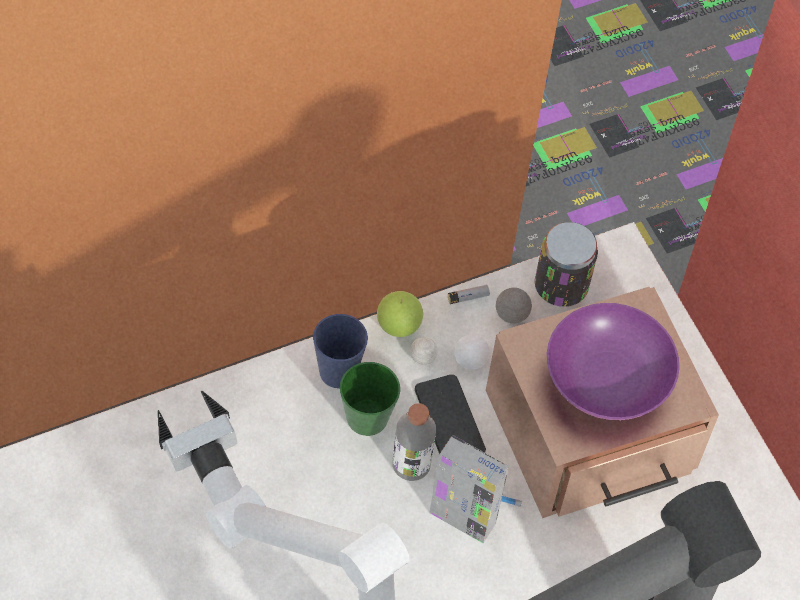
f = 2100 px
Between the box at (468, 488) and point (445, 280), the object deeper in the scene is point (445, 280).
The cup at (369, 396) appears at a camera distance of 3.22 metres.
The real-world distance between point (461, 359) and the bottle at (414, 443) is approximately 0.22 metres.
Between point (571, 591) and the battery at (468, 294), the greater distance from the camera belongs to the battery at (468, 294).
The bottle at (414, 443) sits 3.06 metres from the camera.
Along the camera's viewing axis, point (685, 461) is 3.13 metres out.
